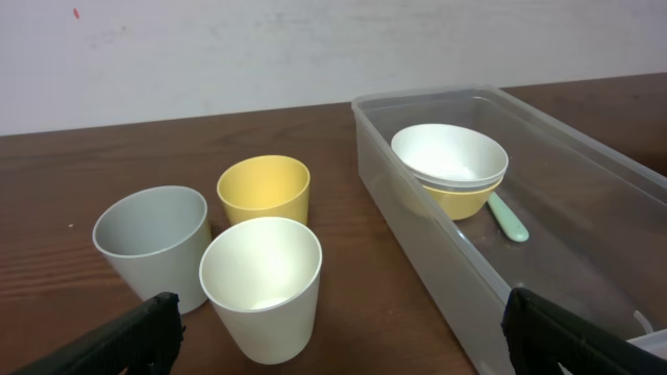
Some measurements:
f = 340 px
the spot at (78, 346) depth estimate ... 6.4 centimeters.
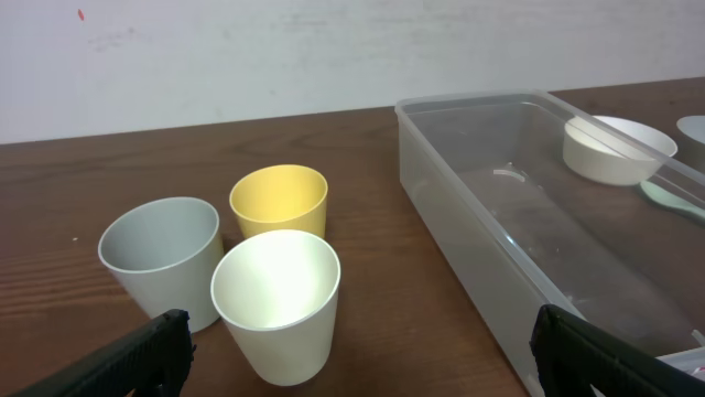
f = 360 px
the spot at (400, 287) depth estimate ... 30.9 centimeters.
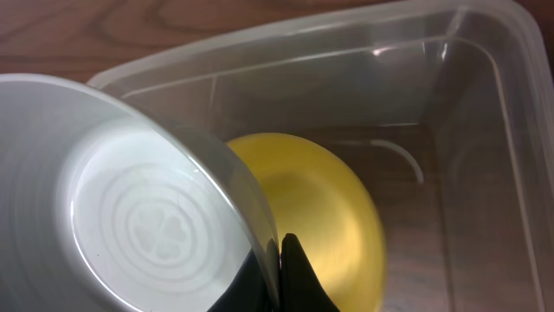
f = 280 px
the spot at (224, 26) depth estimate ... 24.1 centimeters.
